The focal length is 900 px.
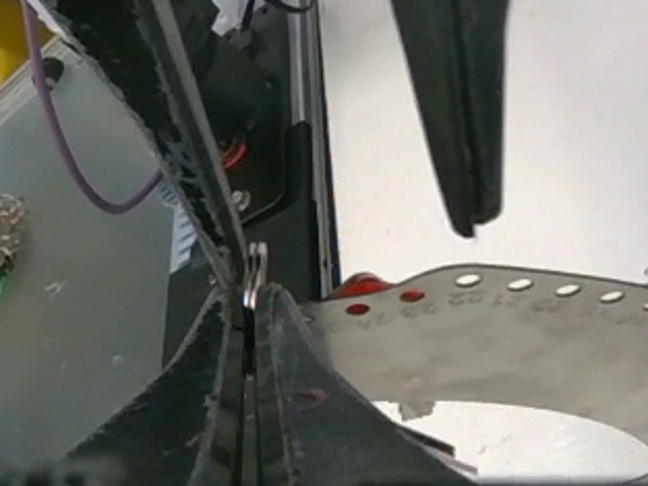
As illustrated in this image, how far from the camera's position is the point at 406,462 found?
7.8 centimetres

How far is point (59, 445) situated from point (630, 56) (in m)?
0.45

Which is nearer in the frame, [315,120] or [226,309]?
[226,309]

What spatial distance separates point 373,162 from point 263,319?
0.41 m

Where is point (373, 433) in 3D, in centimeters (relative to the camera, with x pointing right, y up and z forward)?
(0.5, -1.8, 8.8)

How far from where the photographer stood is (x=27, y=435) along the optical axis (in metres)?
0.67

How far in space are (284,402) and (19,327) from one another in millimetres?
706

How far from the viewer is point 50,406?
663 mm

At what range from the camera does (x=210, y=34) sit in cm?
61.2

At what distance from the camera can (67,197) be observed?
0.79m

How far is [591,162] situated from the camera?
0.43 m

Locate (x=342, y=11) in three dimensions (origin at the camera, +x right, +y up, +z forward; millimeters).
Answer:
(12, 163, 623)

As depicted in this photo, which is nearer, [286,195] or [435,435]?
[435,435]

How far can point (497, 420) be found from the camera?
1.320ft

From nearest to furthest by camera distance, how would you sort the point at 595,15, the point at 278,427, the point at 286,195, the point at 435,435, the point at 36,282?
the point at 278,427 < the point at 435,435 < the point at 595,15 < the point at 286,195 < the point at 36,282

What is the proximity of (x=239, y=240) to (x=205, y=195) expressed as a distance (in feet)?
0.05

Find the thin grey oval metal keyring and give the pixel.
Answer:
(624,348)

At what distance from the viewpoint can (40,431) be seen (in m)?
0.66
